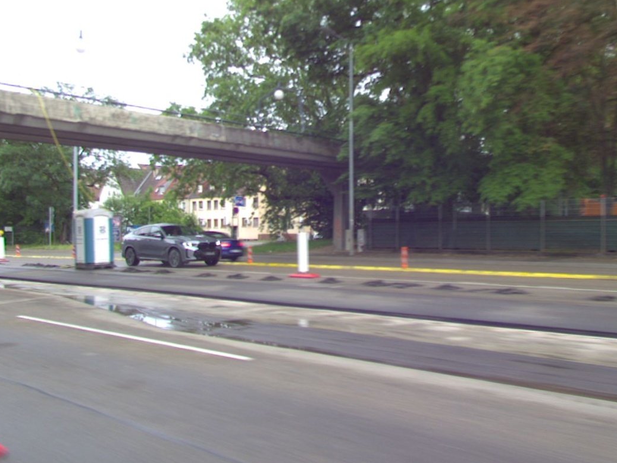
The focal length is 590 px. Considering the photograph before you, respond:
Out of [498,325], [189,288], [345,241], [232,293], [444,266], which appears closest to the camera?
[498,325]

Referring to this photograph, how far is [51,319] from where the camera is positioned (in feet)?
33.5

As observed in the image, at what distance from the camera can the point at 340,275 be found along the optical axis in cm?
1740

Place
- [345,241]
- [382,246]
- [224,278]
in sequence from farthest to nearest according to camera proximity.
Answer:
[345,241], [382,246], [224,278]

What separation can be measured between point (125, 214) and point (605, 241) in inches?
2445

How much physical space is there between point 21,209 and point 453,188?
156ft

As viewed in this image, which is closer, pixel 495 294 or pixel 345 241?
pixel 495 294

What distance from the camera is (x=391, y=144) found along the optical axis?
86.2ft

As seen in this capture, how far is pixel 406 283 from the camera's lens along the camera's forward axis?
47.3 feet

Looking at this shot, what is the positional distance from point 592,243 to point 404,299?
1667 centimetres

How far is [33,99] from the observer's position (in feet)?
62.1

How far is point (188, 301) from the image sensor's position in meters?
12.8

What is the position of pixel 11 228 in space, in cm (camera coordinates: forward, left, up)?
(6289, 3137, 36)

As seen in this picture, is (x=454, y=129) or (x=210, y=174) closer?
(x=454, y=129)

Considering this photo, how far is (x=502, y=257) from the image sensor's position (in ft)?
81.3

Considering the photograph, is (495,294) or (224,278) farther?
(224,278)

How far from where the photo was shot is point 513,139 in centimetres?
2457

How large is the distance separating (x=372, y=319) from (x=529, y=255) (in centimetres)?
1882

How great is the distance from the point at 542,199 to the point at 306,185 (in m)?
27.7

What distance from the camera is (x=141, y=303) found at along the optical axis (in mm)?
12428

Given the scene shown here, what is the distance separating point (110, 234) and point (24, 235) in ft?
135

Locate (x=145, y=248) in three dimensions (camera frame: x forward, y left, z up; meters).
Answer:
(23.65, 6.48, -0.66)

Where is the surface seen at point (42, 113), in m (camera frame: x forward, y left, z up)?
(19.07, 8.55, 3.70)
